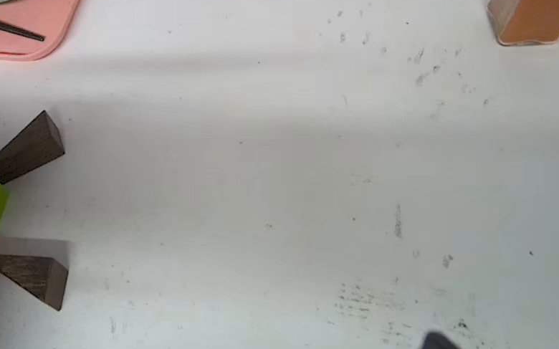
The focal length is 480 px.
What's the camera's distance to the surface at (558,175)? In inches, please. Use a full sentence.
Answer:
The camera is separated from the surface at (558,175) by 14.4 inches.
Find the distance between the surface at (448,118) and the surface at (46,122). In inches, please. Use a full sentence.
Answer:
From the surface at (448,118) to the surface at (46,122) it is 11.8 inches.
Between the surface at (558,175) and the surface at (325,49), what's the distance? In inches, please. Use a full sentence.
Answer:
distance from the surface at (558,175) to the surface at (325,49) is roughly 6.8 inches
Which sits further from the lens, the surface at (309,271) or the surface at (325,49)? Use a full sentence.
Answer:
Between the surface at (325,49) and the surface at (309,271), the greater distance from the camera belongs to the surface at (325,49).
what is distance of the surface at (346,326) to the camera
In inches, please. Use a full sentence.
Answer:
The z-distance from the camera to the surface at (346,326) is 12.9 inches.
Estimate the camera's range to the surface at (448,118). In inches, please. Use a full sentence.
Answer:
The z-distance from the camera to the surface at (448,118) is 15.0 inches.
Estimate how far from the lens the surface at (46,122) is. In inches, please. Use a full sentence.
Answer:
From where the picture was taken, the surface at (46,122) is about 13.6 inches away.
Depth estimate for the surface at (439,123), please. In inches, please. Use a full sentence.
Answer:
The photo places the surface at (439,123) at a depth of 15.0 inches.
